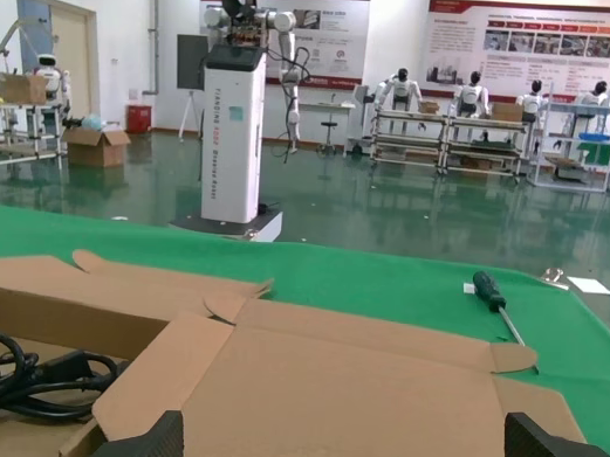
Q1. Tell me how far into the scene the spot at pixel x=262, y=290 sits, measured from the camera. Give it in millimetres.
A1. Roughly 616 millimetres.

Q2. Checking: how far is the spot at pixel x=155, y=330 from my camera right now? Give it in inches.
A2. Roughly 17.8 inches.

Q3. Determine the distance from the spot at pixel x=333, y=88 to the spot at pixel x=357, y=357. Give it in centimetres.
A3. Roughly 637.6 centimetres.

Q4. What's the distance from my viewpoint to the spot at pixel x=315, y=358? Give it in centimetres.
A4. Roughly 43.2 centimetres.

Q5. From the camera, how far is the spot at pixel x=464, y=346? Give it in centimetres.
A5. Roughly 49.1 centimetres.

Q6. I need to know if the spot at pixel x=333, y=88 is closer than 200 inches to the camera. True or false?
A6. False.

